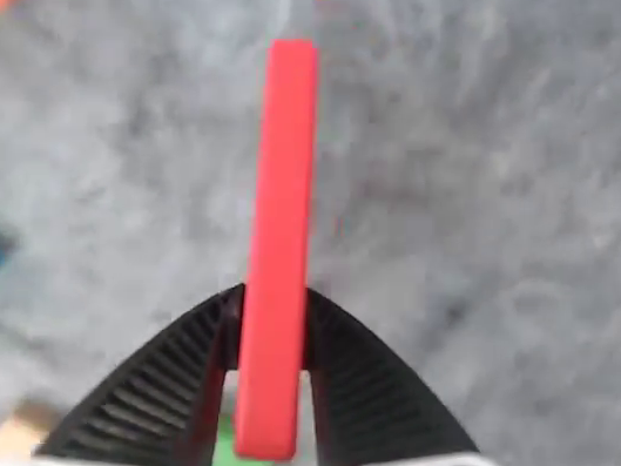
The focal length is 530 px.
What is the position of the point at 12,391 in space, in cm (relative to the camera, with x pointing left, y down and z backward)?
(8.7, 4.6, -15.5)

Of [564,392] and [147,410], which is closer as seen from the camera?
[147,410]

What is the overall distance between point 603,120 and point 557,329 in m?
0.06

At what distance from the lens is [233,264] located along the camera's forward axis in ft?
0.44

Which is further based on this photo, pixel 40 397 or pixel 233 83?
pixel 40 397

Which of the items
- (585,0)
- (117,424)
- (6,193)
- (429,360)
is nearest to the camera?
(117,424)

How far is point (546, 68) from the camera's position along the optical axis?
11.0 centimetres

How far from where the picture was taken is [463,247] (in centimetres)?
13.1

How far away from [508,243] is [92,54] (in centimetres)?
10.3

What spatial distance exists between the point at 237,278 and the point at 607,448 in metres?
0.12

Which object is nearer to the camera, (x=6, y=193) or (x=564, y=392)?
(x=6, y=193)

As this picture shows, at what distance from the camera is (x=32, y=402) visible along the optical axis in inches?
6.15

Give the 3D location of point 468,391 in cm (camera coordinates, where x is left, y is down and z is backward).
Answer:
(-4.4, 4.4, -15.2)

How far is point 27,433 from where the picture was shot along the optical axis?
150 mm

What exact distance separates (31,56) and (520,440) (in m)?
0.16

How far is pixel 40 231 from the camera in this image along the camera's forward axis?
130 millimetres

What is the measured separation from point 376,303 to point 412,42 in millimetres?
65

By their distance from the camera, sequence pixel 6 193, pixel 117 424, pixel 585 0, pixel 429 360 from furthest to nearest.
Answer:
pixel 429 360 → pixel 6 193 → pixel 585 0 → pixel 117 424

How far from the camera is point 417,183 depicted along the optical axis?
0.12 metres

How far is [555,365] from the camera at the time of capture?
147 millimetres

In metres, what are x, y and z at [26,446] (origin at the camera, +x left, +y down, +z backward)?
(0.081, 0.061, -0.152)

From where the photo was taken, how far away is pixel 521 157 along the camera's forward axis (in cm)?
12.0

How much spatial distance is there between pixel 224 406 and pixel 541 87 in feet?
0.38
